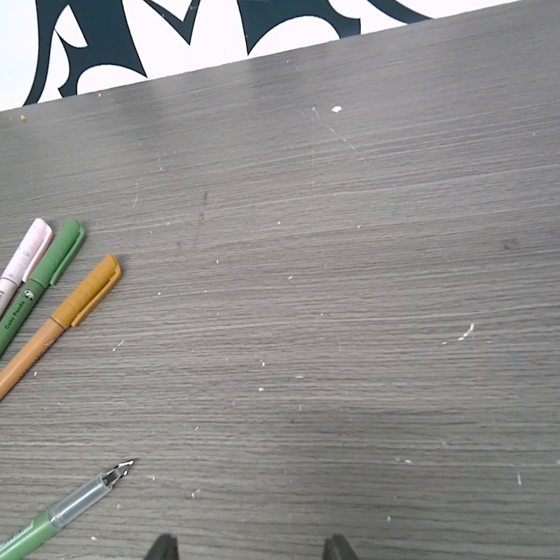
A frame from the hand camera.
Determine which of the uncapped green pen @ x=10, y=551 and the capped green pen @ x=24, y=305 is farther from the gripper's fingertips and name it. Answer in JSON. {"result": "capped green pen"}
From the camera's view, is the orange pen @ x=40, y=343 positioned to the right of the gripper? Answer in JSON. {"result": false}
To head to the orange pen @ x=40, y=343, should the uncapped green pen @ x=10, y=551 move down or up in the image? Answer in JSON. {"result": "up"}
